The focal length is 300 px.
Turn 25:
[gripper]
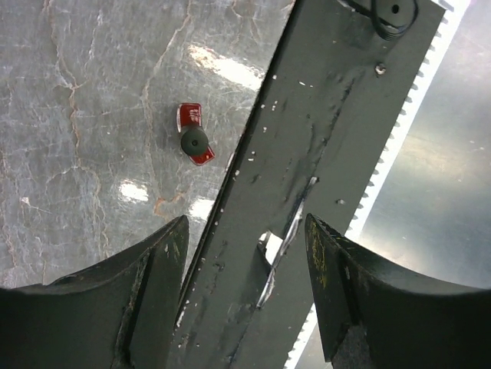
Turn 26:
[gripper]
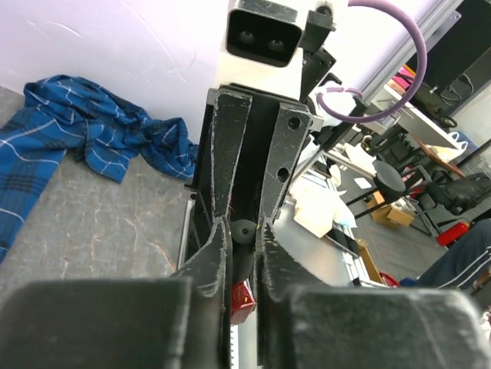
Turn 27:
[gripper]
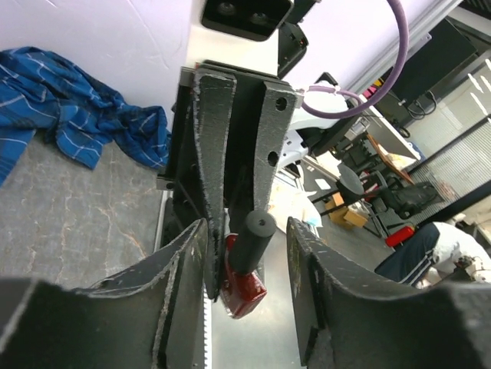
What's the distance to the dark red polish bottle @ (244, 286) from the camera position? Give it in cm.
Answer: around 15.3 cm
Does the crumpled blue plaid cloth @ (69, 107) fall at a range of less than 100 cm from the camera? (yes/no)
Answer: yes
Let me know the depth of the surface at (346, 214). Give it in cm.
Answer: around 321.1 cm
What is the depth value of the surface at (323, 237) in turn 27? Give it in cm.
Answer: around 283.8 cm
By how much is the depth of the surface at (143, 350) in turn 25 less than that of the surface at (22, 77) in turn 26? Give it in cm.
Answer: 59.8 cm
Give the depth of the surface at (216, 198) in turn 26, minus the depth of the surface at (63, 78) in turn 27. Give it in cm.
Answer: -42.9 cm
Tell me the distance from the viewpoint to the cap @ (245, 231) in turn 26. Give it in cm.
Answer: around 14.0 cm
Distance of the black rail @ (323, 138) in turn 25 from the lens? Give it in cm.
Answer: around 24.1 cm
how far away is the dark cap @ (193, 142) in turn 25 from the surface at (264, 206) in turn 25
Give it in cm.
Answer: around 10.5 cm
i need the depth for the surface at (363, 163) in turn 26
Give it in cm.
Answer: around 143.0 cm
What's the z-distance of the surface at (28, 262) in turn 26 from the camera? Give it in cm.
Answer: around 44.6 cm
